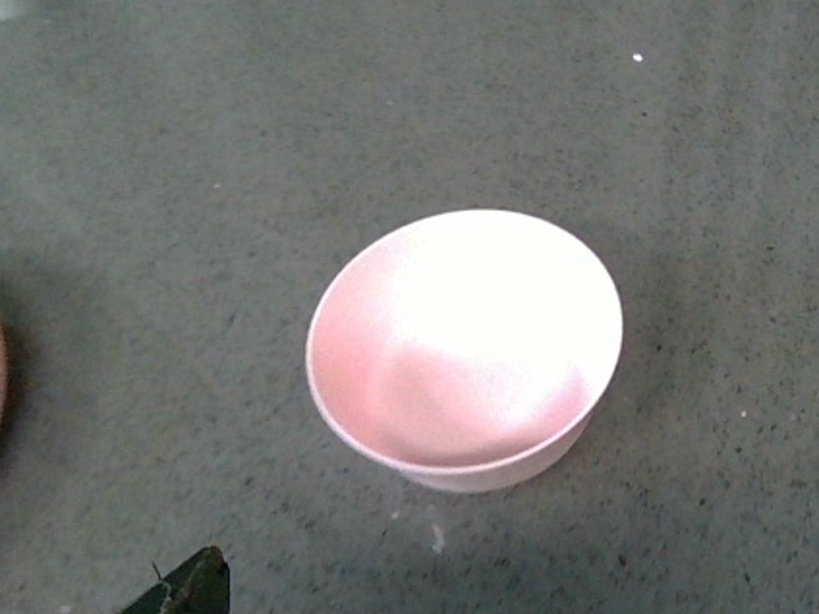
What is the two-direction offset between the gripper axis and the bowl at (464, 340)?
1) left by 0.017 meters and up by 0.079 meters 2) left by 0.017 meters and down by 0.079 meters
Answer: 2)
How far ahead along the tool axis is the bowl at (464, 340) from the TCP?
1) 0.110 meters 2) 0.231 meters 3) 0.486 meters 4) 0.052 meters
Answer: 2)
